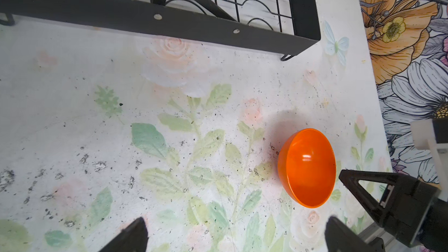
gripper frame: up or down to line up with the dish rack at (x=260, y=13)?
up

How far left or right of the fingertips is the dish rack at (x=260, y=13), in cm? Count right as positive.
4.6

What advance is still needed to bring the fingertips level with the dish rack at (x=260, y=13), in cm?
30.4

